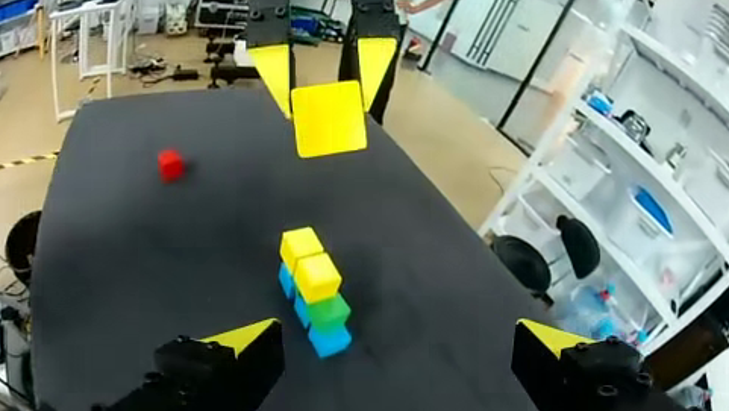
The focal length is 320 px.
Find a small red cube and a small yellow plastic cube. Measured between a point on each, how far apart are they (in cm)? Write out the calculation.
Small red cube: pixel (168, 161), depth ≈ 34.8 cm
Small yellow plastic cube: pixel (328, 109), depth ≈ 12.9 cm
Offset in the image plane ≈ 29.9 cm
Depth offset = 34.8 − 12.9 = 21.9 cm
Straight-line distance = √(offset in the image plane² + depth offset²) = √(29.9² + 21.9²) = 37.1 cm
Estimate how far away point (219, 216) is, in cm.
36.4
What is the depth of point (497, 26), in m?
3.14
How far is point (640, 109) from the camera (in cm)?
138.5
